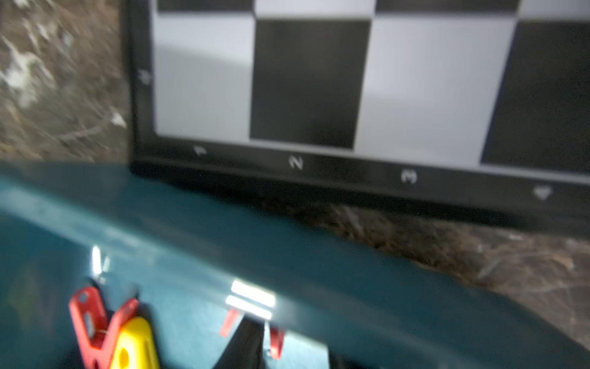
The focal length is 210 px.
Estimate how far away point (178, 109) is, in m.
0.067
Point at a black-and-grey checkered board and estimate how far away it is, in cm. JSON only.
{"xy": [458, 82], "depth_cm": 5.1}
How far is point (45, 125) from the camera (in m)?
0.115
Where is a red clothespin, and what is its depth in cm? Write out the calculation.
Position in the image: (97, 346)
Edges: (70, 314), (117, 337)
Apparent size = sqrt((117 - 70)^2 + (337 - 314)^2) = 52 px
Actual size: about 2.8 cm
Distance from the camera = focal length * actual size / apparent size = 210 * 2.8 / 52 = 11.3 cm
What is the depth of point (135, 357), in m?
0.110
